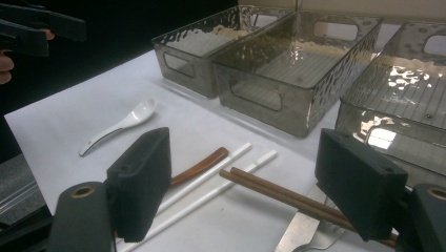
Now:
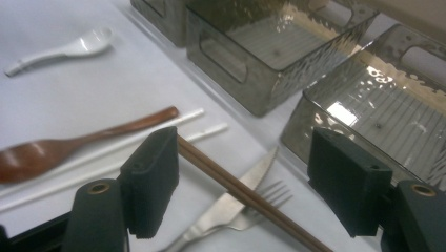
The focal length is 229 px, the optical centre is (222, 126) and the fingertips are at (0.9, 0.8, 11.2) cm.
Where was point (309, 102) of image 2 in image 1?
[350, 106]
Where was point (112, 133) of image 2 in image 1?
[176, 182]
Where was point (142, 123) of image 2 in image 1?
[199, 168]
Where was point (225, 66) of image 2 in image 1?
[259, 101]
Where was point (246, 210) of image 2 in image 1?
[324, 226]
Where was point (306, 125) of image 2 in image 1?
[355, 129]
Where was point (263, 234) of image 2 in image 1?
[349, 249]
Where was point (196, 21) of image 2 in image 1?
[223, 71]
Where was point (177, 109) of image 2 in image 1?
[226, 149]
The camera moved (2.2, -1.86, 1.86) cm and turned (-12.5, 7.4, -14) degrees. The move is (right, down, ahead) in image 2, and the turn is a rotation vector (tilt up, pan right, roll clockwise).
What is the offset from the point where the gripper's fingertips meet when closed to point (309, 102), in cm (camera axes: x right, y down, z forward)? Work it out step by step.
In image 1: (350, 106)
Lens distortion: small
Without the rotation = (350, 106) rotated by (12.5, -7.4, 14) degrees = (324, 85)
Parallax in y = 85 − 102 = -17 px
Pixels from centre = 85 − 126 = -41 px
Depth = (focal length × move down − pixels from centre × move ahead) / parallax = (229 × (-1.86) − (-41) × 1.86) / (-17) = (-425.94 − (-76.26)) / (-17) = -349.68 / (-17) = 20.6 cm
Right of the camera = (x − centre x) × depth / focal length = (309 − 222) × 20.6 / 229 = 7.8 cm
Down from the camera = (y − centre y) × depth / focal length = (102 − 126) × 20.6 / 229 = -2.2 cm
From the fingertips = (right, down, depth) − fingertips = (7.8, -2.2, 20.6) − (0.9, 0.8, 11.2) = (6.9, -3.0, 9.4) cm
Between the fingers? no
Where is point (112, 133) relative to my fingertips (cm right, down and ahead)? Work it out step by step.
In image 1: (176, 182)
Lens distortion: small
Without the rotation = (176, 182) rotated by (12.5, -7.4, 14) degrees = (139, 116)
Parallax in x = 139 − 112 = 27 px
Pixels from centre = 139 − 222 = -83 px
Depth = (focal length × move right − pixels from centre × move ahead) / parallax = (229 × 2.2 − (-83) × 1.86) / 27 = (503.8 − (-154.38)) / 27 = 658.18 / 27 = 24.4 cm
Right of the camera = (x − centre x) × depth / focal length = (112 − 222) × 24.4 / 229 = -11.7 cm
Down from the camera = (y − centre y) × depth / focal length = (133 − 126) × 24.4 / 229 = 0.7 cm
From the fingertips = (right, down, depth) − fingertips = (-11.7, 0.7, 24.4) − (0.9, 0.8, 11.2) = (-12.6, -0.1, 13.2) cm
Between the fingers? no
